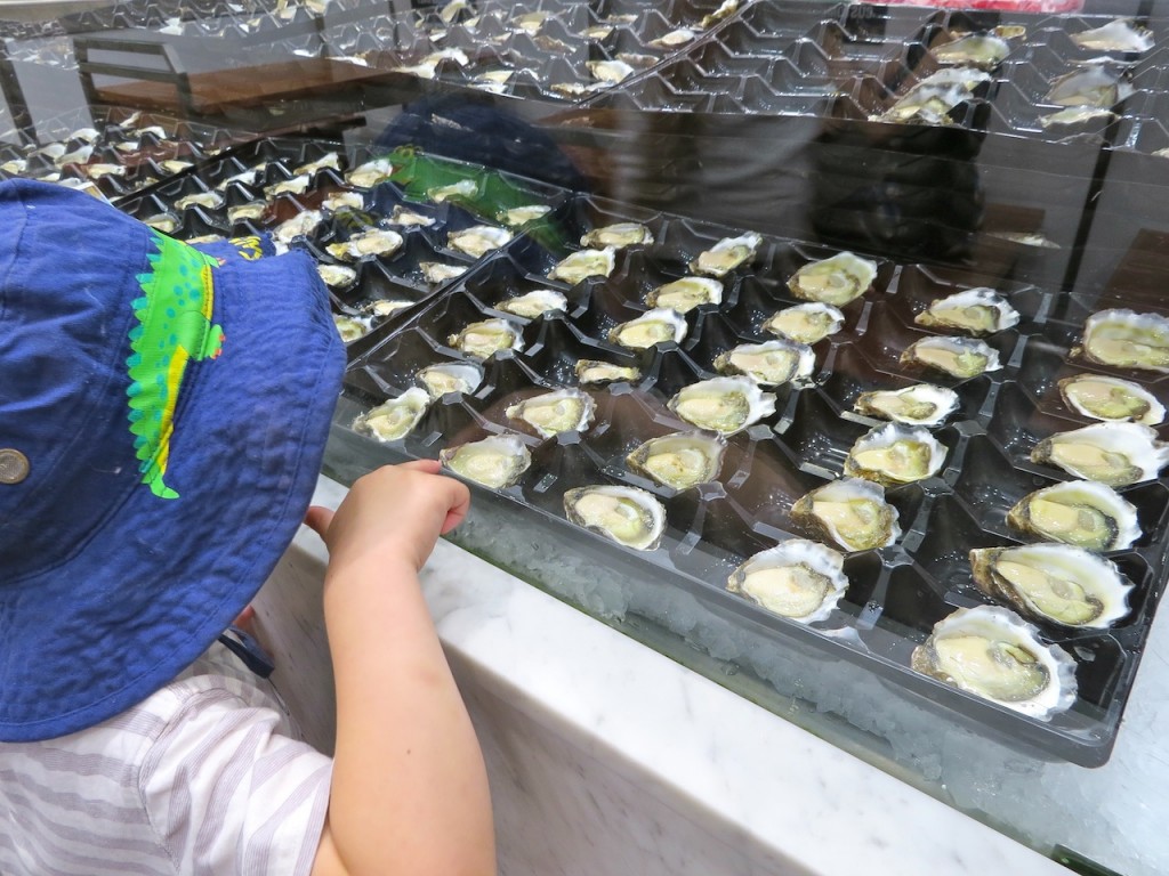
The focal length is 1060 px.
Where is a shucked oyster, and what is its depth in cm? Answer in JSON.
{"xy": [999, 662], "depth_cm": 48.2}
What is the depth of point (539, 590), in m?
0.544
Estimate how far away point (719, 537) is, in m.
0.562
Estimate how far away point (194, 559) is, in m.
0.490
